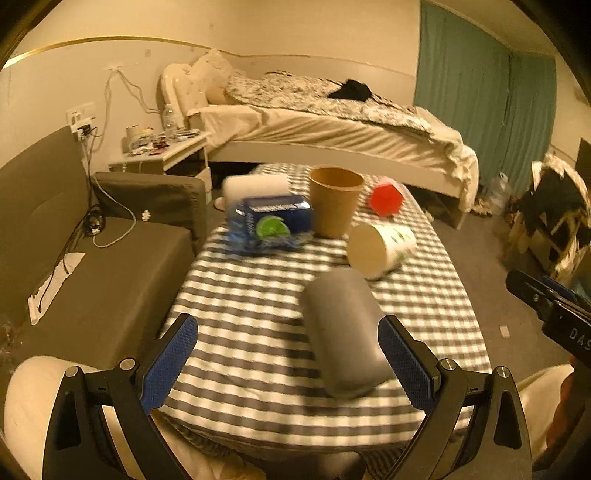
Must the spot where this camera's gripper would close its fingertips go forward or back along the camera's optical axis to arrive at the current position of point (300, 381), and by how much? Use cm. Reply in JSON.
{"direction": "forward", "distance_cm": 5.0}

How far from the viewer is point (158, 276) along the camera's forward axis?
553mm

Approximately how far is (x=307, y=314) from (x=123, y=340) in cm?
46.3

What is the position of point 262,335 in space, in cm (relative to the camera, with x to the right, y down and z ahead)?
(-2.4, 8.2, 21.6)

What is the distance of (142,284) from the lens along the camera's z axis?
0.508 m

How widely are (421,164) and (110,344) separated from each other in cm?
162.6

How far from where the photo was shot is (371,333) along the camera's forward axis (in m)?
0.155

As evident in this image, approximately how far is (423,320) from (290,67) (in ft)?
9.313

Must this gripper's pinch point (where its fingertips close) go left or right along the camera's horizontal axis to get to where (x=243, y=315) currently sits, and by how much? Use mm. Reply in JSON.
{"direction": "left", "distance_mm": 46}

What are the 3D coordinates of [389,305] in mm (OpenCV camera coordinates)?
(123, 63, 249)

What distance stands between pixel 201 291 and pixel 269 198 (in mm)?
144

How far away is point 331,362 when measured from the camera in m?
0.152

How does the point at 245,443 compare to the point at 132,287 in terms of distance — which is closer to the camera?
the point at 245,443

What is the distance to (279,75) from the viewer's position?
1554 millimetres

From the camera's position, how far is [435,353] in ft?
0.643

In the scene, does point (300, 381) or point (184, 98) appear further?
point (184, 98)

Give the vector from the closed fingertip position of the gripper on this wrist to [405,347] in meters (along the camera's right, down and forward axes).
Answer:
(0.048, 0.003, -0.053)

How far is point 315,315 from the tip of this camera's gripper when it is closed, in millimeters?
57

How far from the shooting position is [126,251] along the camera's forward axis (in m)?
0.585

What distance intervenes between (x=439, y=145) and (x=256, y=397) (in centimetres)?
149.8

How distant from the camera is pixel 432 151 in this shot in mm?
1070

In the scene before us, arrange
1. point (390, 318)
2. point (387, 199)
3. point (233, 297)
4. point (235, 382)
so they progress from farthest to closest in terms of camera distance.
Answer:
1. point (387, 199)
2. point (233, 297)
3. point (235, 382)
4. point (390, 318)

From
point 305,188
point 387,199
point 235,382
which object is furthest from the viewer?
point 305,188

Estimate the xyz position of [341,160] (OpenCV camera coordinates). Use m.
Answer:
(0.313, -0.532, 1.202)

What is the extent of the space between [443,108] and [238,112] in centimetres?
257.2

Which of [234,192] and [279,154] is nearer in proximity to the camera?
[234,192]

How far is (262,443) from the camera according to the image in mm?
137
